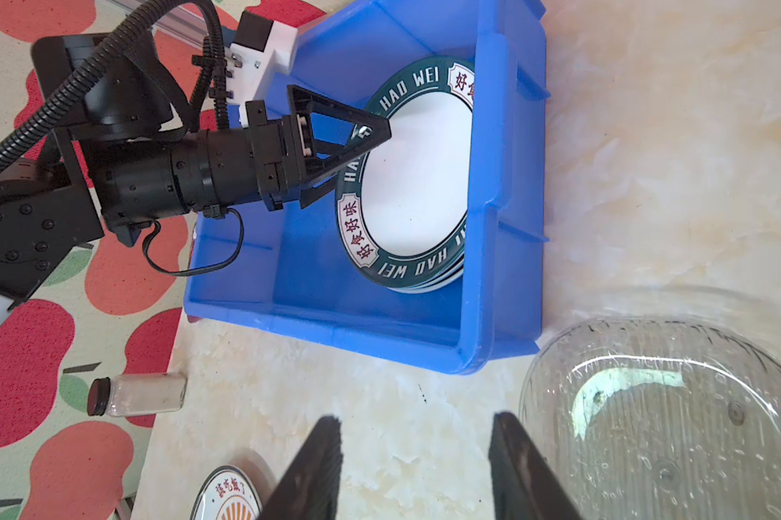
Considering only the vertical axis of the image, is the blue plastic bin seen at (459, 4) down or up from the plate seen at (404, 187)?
up

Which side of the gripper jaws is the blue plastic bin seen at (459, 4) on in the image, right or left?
right

